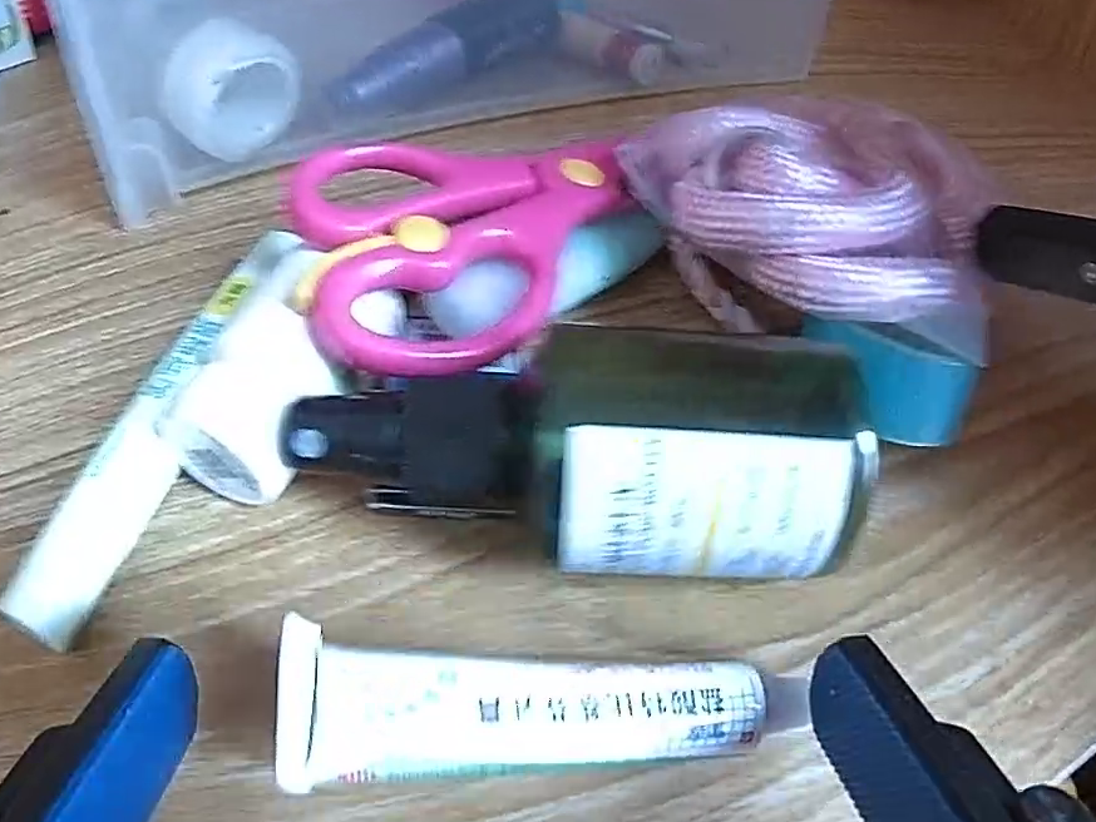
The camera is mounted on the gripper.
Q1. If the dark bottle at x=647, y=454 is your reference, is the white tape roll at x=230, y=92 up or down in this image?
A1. Up.

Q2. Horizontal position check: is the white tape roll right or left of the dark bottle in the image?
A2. Left.

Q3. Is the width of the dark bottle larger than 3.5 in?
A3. No.

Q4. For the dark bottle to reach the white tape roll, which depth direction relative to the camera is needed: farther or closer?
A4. Farther.

